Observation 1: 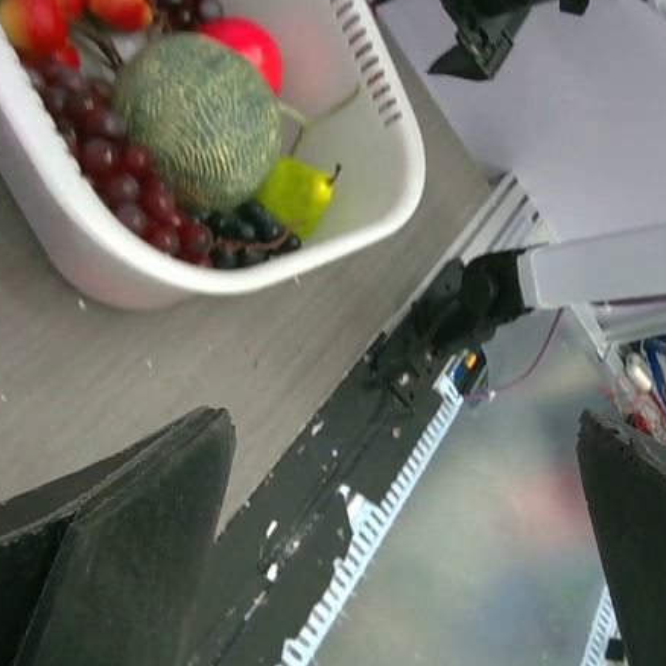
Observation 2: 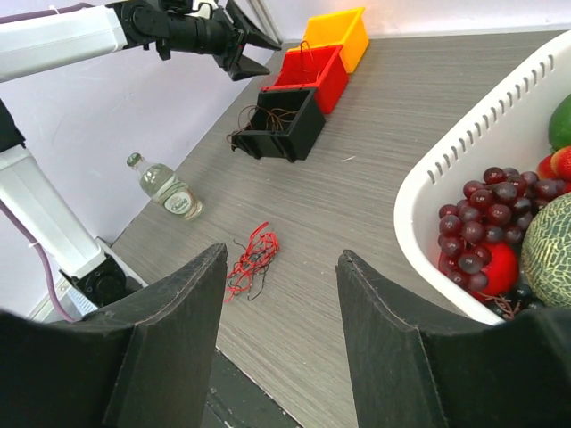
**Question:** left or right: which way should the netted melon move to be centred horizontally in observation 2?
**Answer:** left

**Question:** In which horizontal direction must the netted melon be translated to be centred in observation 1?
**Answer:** right

